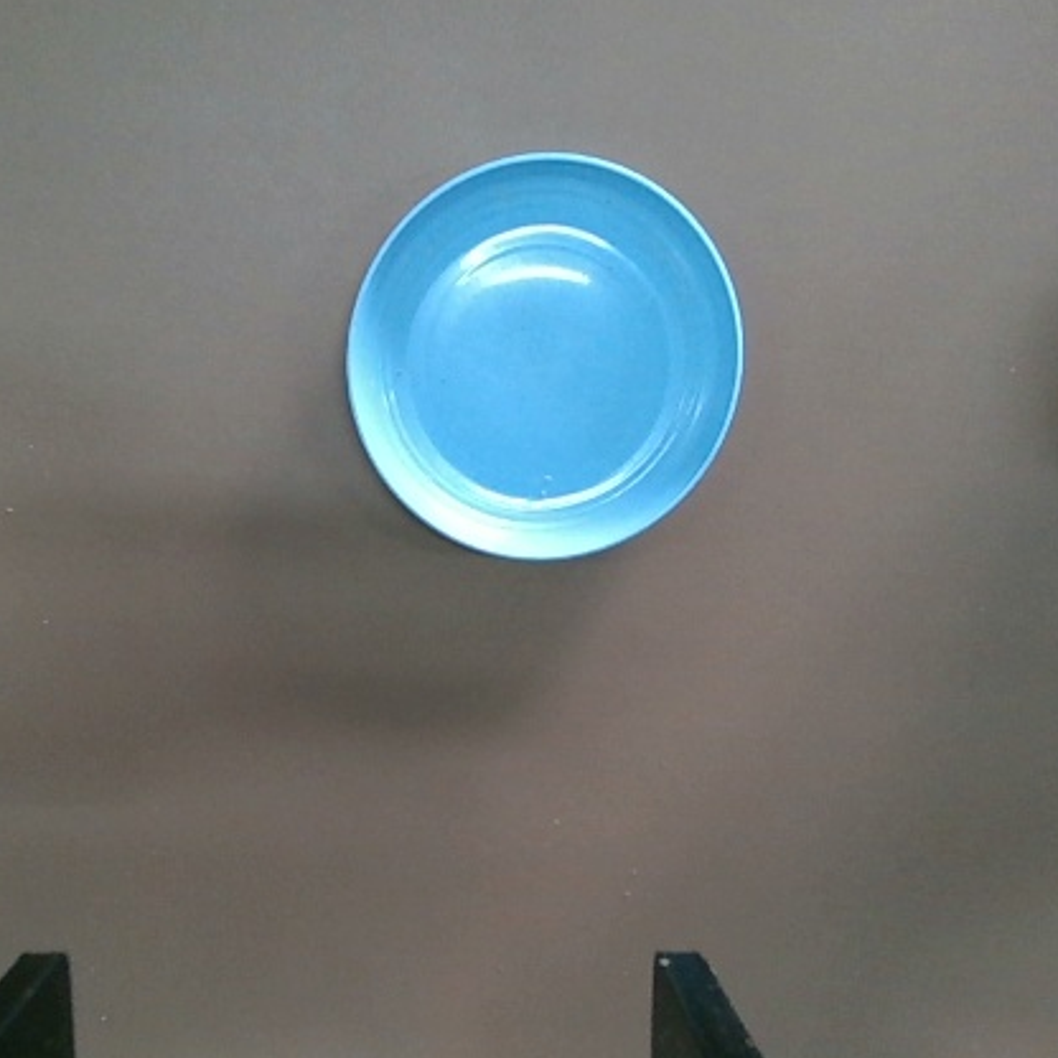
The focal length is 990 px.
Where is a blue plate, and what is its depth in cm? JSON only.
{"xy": [548, 336], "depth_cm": 50.6}
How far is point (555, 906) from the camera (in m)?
0.611
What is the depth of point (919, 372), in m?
0.528
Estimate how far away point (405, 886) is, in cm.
60.1
